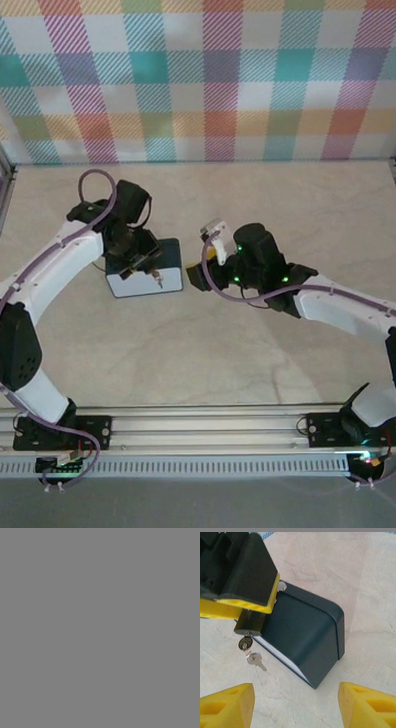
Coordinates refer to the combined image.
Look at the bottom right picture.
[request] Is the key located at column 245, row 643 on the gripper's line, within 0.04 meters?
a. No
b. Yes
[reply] a
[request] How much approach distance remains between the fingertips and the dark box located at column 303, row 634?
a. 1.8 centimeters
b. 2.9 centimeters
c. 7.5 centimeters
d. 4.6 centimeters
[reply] c
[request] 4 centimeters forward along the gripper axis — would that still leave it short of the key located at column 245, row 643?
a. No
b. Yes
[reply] b
